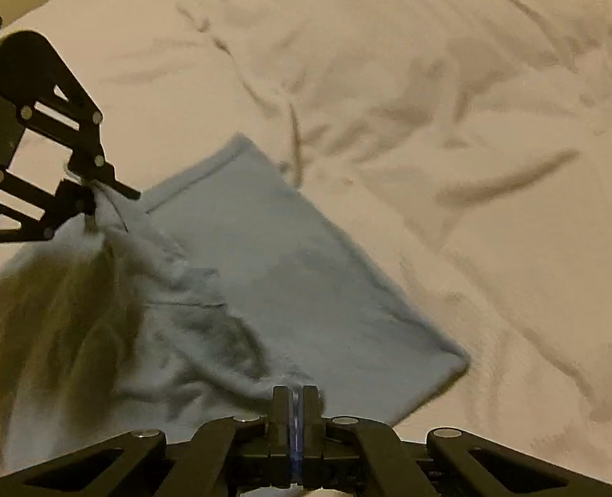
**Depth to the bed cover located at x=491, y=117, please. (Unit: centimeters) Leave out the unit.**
35.8

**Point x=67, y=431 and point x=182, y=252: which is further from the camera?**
point x=182, y=252

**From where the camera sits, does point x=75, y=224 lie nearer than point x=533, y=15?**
Yes

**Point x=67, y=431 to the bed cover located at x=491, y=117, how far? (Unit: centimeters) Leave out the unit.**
38.6

